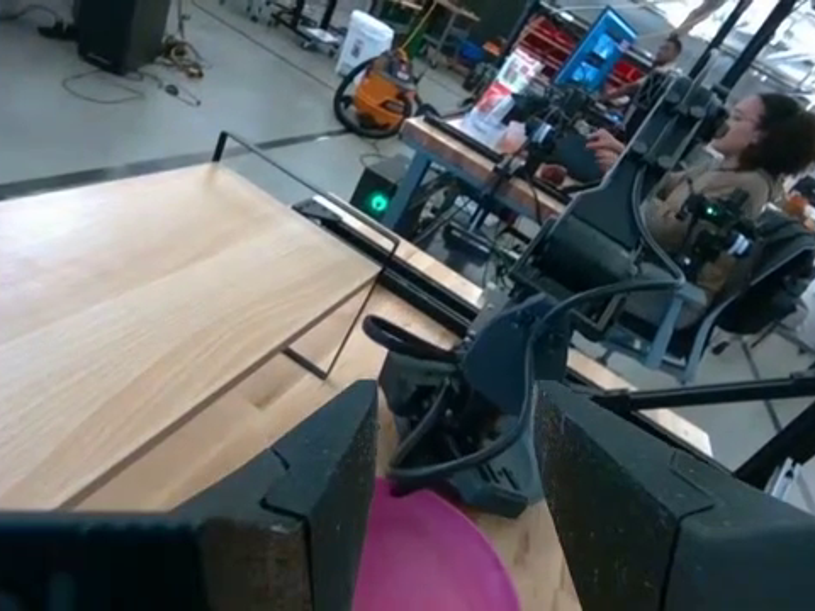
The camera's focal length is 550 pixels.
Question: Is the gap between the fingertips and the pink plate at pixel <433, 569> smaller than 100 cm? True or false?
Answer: true

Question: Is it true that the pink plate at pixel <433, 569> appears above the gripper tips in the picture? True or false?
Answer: false

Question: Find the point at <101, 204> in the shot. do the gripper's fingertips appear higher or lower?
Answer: lower

